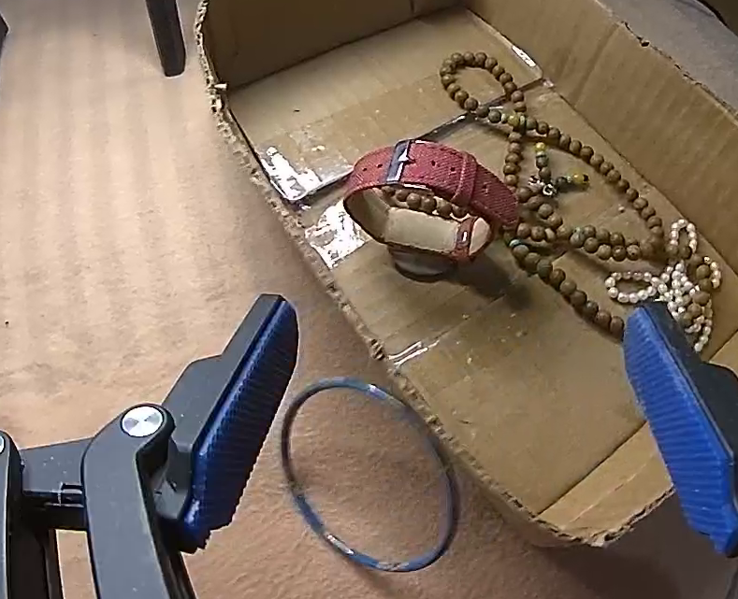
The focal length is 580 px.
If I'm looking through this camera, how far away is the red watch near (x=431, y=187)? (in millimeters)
Approximately 188 millimeters.
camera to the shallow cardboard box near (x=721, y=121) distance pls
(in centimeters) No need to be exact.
Approximately 20 centimeters.
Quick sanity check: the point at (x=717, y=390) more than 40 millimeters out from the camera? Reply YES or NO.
YES.
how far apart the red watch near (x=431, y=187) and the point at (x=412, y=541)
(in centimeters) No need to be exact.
Approximately 13 centimeters.
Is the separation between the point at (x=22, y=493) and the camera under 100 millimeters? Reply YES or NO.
YES.
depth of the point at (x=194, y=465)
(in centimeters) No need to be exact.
Approximately 8 centimeters.
